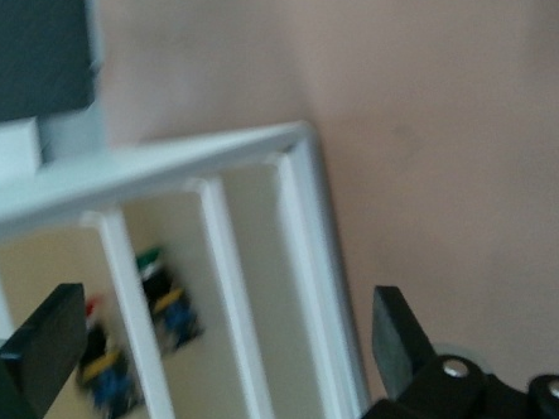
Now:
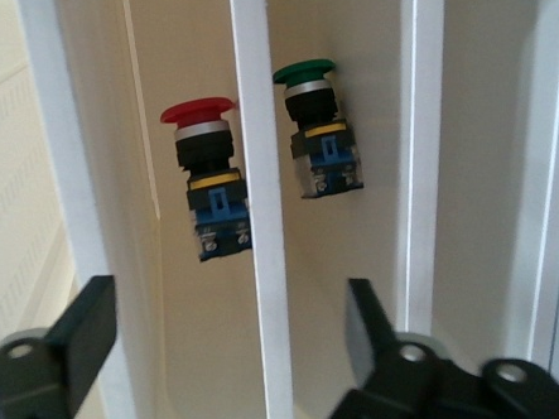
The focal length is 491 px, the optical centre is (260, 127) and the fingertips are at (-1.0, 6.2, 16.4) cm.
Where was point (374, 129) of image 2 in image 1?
[200, 286]
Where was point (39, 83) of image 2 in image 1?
out of view
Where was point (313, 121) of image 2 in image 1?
[158, 296]
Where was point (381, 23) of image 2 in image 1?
[191, 220]
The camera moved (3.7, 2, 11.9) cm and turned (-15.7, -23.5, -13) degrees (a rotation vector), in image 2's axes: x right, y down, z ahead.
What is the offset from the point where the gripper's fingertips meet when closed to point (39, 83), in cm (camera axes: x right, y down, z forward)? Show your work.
Same point in image 1: out of view, so can't triangulate
Depth by eye ≈ 15.2 cm
Right of the camera = (x - centre x) · depth / focal length = (39 - 260) · 15.2 / 491 = -6.8 cm
Down from the camera = (y - centre y) · depth / focal length = (83 - 127) · 15.2 / 491 = -1.4 cm
Offset = (right, down, depth) - fingertips = (-6.8, -1.4, 15.2) - (-1.0, 6.2, 16.4) = (-5.8, -7.6, -1.2) cm
Between the fingers? no
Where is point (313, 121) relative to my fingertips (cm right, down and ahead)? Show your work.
Same point in image 1: (158, 296)
Lens distortion: small
Without the rotation = (158, 296) rotated by (15.7, 23.5, 13) degrees = (343, 151)
Shift in x = 343 - 313 = 30 px
Pixels from centre = 343 - 260 = 83 px
Depth = (focal length · move right - pixels from centre · move ahead) / shift = (491 · 3.7 - 83 · 11.9) / 30 = (1816.7 - 987.7) / 30 = 829 / 30 = 27.6 cm
Right of the camera = (x - centre x) · depth / focal length = (313 - 260) · 27.6 / 491 = 3.0 cm
Down from the camera = (y - centre y) · depth / focal length = (121 - 127) · 27.6 / 491 = -0.3 cm
Offset = (right, down, depth) - fingertips = (3.0, -0.3, 27.6) - (-1.0, 6.2, 16.4) = (4.0, -6.5, 11.2) cm
Between the fingers? no
